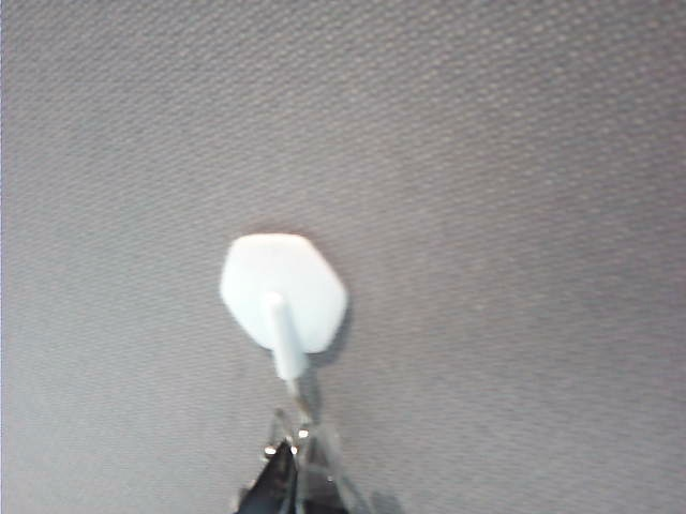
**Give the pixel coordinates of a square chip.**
can't see any square chip

